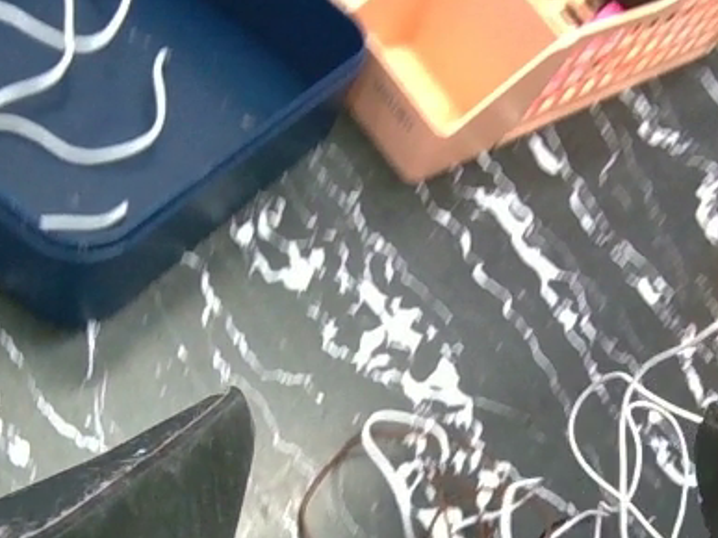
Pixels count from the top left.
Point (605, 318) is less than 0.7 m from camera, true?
Yes.

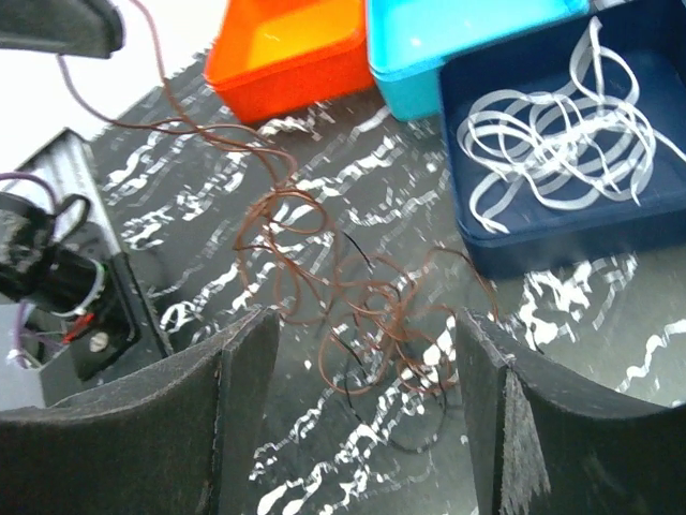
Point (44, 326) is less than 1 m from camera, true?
Yes.

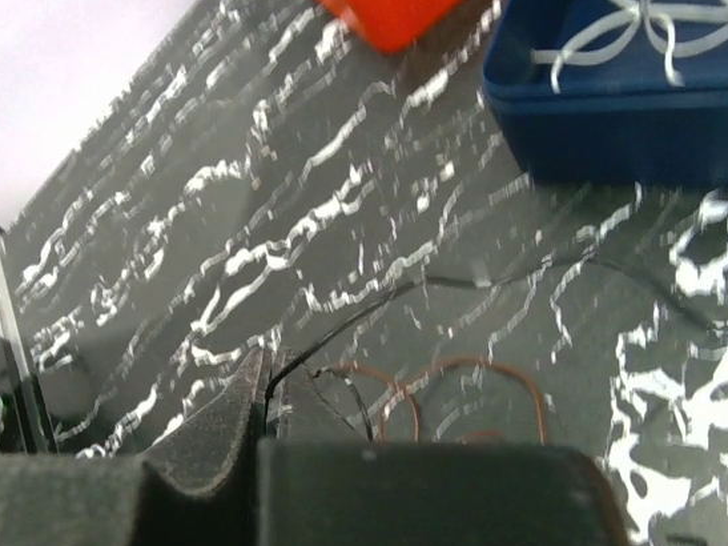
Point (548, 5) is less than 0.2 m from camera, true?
No.

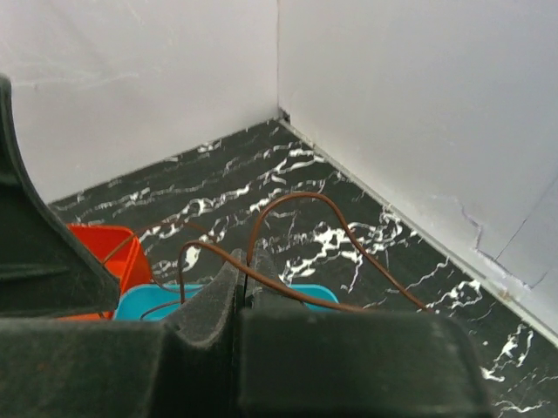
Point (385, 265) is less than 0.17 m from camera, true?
No.

